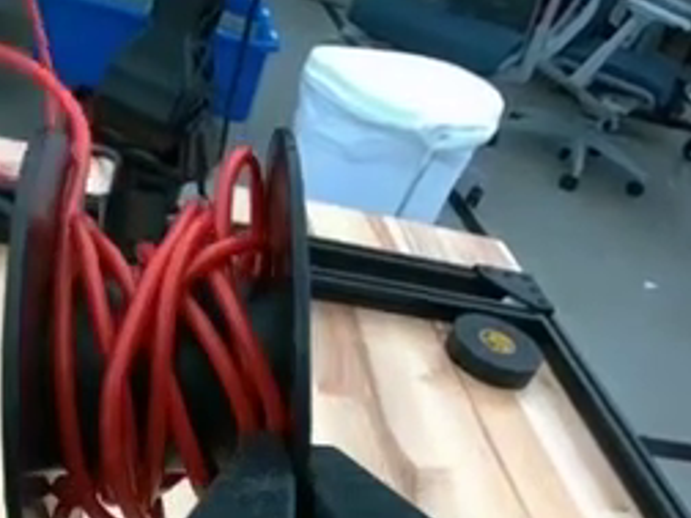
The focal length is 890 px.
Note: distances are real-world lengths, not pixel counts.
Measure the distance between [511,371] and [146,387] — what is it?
24.80 inches

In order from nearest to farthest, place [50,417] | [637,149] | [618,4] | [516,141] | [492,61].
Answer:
[50,417] < [492,61] < [618,4] < [516,141] < [637,149]

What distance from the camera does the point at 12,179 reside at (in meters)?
0.724

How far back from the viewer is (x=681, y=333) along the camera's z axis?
9.381ft

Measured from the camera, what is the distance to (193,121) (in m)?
0.650

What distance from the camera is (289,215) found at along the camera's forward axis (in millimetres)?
122

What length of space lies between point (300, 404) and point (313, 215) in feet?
2.516

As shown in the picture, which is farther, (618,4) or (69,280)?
(618,4)

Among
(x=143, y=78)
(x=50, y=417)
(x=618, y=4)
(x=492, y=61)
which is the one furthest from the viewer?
(x=618, y=4)

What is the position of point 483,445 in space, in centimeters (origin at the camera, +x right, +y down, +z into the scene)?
(9.7, 13.5, 65.3)

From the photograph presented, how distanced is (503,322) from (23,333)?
0.707 metres

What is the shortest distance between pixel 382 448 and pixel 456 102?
1398mm

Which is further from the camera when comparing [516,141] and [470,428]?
[516,141]

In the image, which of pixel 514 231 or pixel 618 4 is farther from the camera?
pixel 618 4

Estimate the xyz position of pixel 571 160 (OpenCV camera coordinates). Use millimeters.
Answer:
(866, -380, 3708)

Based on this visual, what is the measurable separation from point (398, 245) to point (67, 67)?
55.09 inches

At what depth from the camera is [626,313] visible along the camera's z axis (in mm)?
2843

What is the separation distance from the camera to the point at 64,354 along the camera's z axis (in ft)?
0.390

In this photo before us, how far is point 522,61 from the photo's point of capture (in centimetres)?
303.5

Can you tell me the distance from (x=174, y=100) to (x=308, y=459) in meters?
0.555

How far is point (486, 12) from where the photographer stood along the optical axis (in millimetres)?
3093

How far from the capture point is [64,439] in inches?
4.61

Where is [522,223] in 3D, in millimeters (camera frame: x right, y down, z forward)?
(588, -116, 3199)
